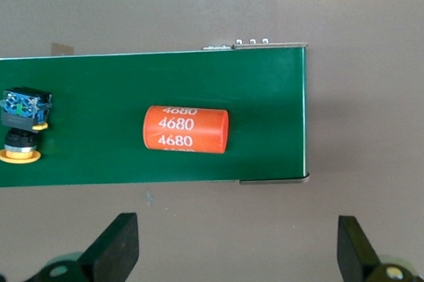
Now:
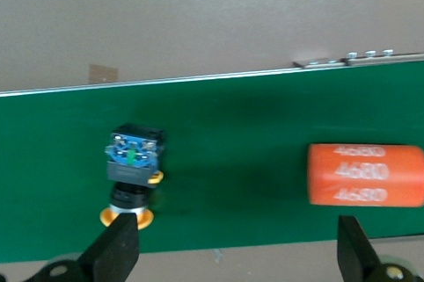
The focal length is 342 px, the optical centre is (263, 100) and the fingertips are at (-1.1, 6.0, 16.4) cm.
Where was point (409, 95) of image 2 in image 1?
[278, 73]
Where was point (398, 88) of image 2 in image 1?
[269, 67]
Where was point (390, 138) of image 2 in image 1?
[259, 106]
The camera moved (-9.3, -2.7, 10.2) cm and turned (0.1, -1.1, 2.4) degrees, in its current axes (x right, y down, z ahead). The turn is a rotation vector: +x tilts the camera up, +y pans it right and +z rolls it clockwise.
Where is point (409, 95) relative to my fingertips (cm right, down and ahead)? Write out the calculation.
In image 1: (278, 73)
Lens distortion: small
With the camera's turn undone = (278, 73) rotated by (-0.1, 1.1, -2.4) degrees = (283, 73)
Shift in x = 283 - 409 = -126 px
Pixels from centre = 283 - 263 = 20 px
Depth = (focal length × move right - pixels from centre × move ahead) / shift = (342 × (-9.3) - 20 × 10.2) / (-126) = (-3180.6 - 204) / (-126) = -3384.6 / (-126) = 26.9 cm
Right of the camera = (x - centre x) × depth / focal length = (409 - 263) × 26.9 / 342 = 11.5 cm
Down from the camera = (y - centre y) × depth / focal length = (95 - 100) × 26.9 / 342 = -0.4 cm
Offset = (right, down, depth) - fingertips = (11.5, -0.4, 26.9) - (-1.1, 6.0, 16.4) = (12.6, -6.4, 10.5) cm
Would closing now pinch that exact spot? no
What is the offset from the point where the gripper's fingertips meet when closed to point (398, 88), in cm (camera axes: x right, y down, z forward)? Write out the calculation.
In image 1: (269, 67)
Lens distortion: small
With the camera's turn undone = (269, 67) rotated by (-0.1, 1.1, -2.4) degrees = (274, 67)
Shift in x = 274 - 398 = -124 px
Pixels from centre = 274 - 263 = 11 px
Depth = (focal length × move right - pixels from centre × move ahead) / shift = (342 × (-9.3) - 11 × 10.2) / (-124) = (-3180.6 - 112.2) / (-124) = -3292.8 / (-124) = 26.6 cm
Right of the camera = (x - centre x) × depth / focal length = (398 - 263) × 26.6 / 342 = 10.5 cm
Down from the camera = (y - centre y) × depth / focal length = (88 - 100) × 26.6 / 342 = -0.9 cm
Offset = (right, down, depth) - fingertips = (10.5, -0.9, 26.6) - (-1.1, 6.0, 16.4) = (11.6, -6.9, 10.2) cm
Would closing now pinch that exact spot? no
